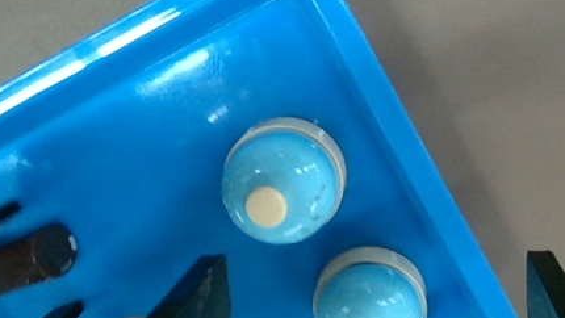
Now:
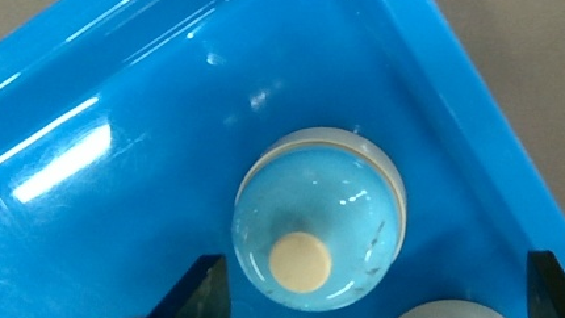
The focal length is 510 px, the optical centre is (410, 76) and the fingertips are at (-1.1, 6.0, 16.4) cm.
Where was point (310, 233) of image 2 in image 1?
[274, 188]
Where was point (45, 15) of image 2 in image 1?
[94, 36]
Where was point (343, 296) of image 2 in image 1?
[295, 234]
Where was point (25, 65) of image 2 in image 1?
[75, 70]
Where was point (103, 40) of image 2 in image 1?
[134, 53]
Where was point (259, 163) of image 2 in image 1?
[242, 139]
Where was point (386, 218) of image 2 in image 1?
[327, 183]
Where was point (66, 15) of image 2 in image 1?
[111, 36]
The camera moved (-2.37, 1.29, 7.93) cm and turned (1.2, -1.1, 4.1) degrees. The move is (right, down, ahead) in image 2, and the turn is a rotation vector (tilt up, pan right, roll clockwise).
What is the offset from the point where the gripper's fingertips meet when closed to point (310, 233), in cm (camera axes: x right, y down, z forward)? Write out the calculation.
In image 1: (274, 188)
Lens distortion: small
With the camera's turn undone = (274, 188) rotated by (-1.2, 1.1, -4.1) degrees = (292, 208)
Parallax in y = 208 − 233 = -25 px
Pixels from centre = 208 − 76 = 132 px
Depth = (focal length × move down − pixels from centre × move ahead) ÷ parallax = (510 × 1.29 − 132 × 7.93) ÷ (-25) = (657.9 − 1046.76) ÷ (-25) = -388.86 ÷ (-25) = 15.6 cm
Right of the camera = (x − centre x) × depth ÷ focal length = (310 − 410) × 15.6 ÷ 510 = -3.1 cm
Down from the camera = (y − centre y) × depth ÷ focal length = (233 − 76) × 15.6 ÷ 510 = 4.8 cm
From the fingertips = (right, down, depth) − fingertips = (-3.1, 4.8, 15.6) − (-1.1, 6.0, 16.4) = (-2.0, -1.2, -0.8) cm
Between the fingers? maybe
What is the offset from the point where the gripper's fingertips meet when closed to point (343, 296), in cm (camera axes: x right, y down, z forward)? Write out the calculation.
In image 1: (295, 234)
Lens distortion: small
With the camera's turn undone = (295, 234) rotated by (-1.2, 1.1, -4.1) degrees = (316, 253)
Parallax in y = 253 − 296 = -43 px
Pixels from centre = 253 − 76 = 177 px
Depth = (focal length × move down − pixels from centre × move ahead) ÷ parallax = (510 × 1.29 − 177 × 7.93) ÷ (-43) = (657.9 − 1403.61) ÷ (-43) = -745.71 ÷ (-43) = 17.3 cm
Right of the camera = (x − centre x) × depth ÷ focal length = (343 − 410) × 17.3 ÷ 510 = -2.3 cm
Down from the camera = (y − centre y) × depth ÷ focal length = (296 − 76) × 17.3 ÷ 510 = 7.5 cm
From the fingertips = (right, down, depth) − fingertips = (-2.3, 7.5, 17.3) − (-1.1, 6.0, 16.4) = (-1.2, 1.5, 0.9) cm
Between the fingers? maybe
